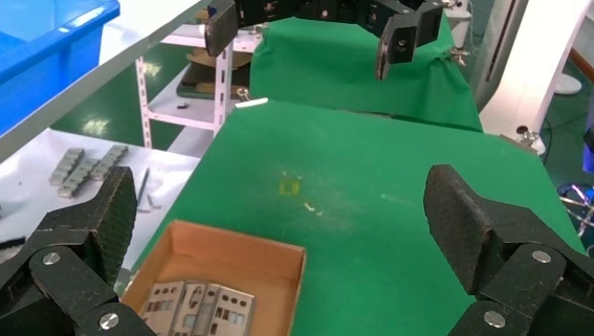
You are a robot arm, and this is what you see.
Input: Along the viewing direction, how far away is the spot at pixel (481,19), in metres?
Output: About 4.053 m.
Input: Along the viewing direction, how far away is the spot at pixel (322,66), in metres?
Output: About 1.416 m.
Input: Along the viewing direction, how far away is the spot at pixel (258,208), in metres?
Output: About 0.699 m.
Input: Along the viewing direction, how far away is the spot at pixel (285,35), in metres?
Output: About 1.377 m.
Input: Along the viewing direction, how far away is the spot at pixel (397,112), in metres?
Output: About 1.469 m.
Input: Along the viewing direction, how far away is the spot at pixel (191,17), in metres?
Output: About 0.600 m.
